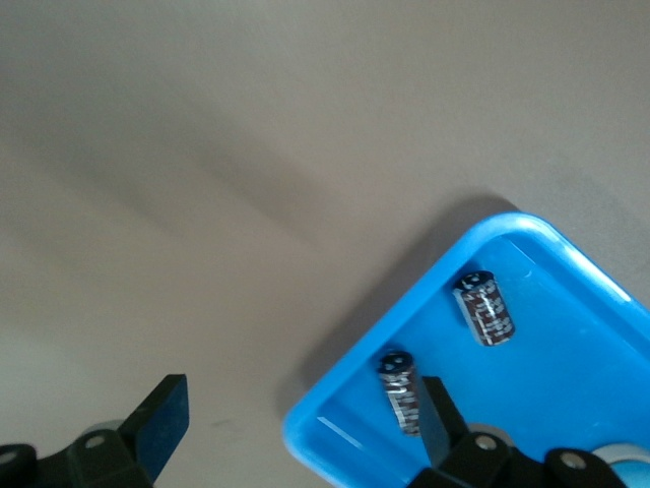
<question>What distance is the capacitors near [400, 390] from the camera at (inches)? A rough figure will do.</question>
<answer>Approx. 12 inches</answer>
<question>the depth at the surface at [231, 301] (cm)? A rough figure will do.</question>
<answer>Approx. 32 centimeters</answer>
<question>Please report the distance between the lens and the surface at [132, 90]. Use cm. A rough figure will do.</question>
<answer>Approx. 27 centimeters</answer>
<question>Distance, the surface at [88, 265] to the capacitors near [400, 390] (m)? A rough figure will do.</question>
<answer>Approx. 0.27 meters</answer>
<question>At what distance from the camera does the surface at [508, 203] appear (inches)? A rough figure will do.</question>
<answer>Approx. 11 inches</answer>
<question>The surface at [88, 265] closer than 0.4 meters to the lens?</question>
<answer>Yes</answer>
